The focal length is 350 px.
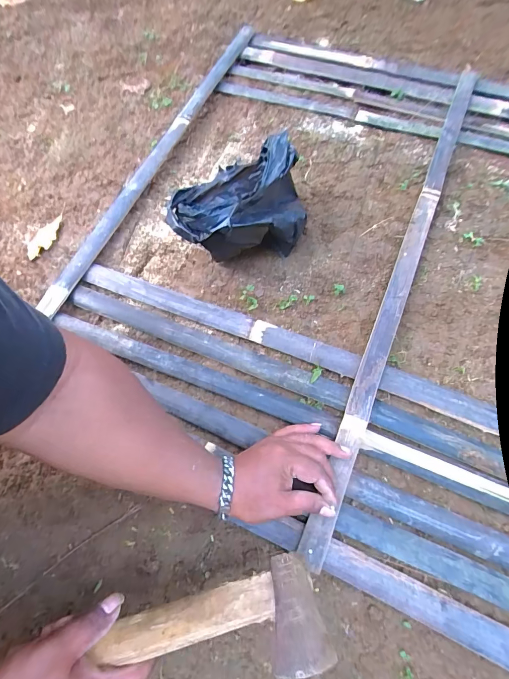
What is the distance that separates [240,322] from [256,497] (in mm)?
241

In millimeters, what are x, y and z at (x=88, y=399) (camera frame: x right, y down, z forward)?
(-129, 46, 273)

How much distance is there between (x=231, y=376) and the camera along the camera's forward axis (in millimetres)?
478

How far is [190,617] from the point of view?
29.9 centimetres

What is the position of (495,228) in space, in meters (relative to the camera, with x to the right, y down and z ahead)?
(0.380, -0.175, 0.553)

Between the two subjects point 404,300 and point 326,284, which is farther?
point 326,284

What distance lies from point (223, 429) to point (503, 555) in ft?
1.109

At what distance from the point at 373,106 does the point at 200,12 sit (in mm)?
551

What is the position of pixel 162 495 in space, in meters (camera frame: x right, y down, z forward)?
(-0.087, 0.146, 0.330)

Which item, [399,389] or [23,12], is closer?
[399,389]

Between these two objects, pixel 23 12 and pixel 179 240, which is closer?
pixel 179 240

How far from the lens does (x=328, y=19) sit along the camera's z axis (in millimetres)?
784

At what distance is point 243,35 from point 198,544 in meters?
0.945

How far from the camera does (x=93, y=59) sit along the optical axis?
0.808m

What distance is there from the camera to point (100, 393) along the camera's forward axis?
0.278 metres

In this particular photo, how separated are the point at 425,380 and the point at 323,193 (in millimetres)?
354

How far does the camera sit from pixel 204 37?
811 mm

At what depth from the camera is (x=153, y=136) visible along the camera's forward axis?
26.96 inches

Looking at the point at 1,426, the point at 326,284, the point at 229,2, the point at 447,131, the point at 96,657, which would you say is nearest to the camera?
the point at 1,426

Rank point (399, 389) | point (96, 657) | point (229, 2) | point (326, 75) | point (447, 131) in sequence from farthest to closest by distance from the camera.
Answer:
point (229, 2) > point (326, 75) > point (447, 131) > point (399, 389) > point (96, 657)

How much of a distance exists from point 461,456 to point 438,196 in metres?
0.395

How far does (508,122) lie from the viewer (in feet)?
2.062

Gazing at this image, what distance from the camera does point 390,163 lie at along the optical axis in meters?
0.616
